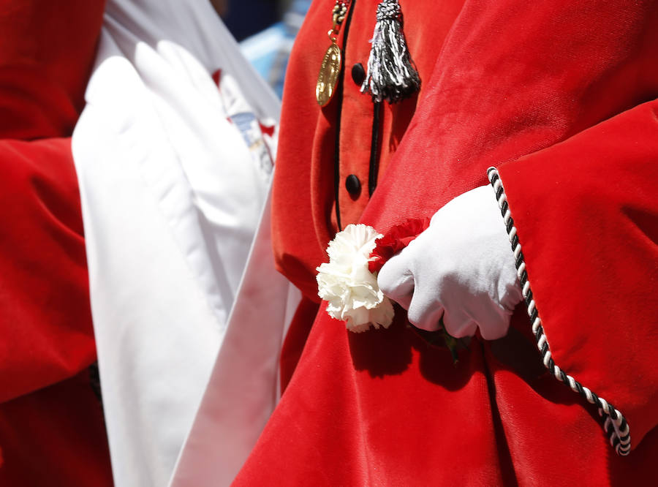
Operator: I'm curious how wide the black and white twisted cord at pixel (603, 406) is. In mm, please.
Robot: About 7 mm, judging by the image.
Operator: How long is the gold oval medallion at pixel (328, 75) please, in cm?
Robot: I'd say 5.1 cm.
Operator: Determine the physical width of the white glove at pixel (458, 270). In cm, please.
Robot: I'd put it at 9.6 cm.
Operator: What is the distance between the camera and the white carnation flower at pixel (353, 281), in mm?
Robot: Somewhere near 741 mm.
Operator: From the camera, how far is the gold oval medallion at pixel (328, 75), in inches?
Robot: The gold oval medallion at pixel (328, 75) sits about 34.0 in away.
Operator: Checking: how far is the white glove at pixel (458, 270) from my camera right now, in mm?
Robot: About 684 mm.
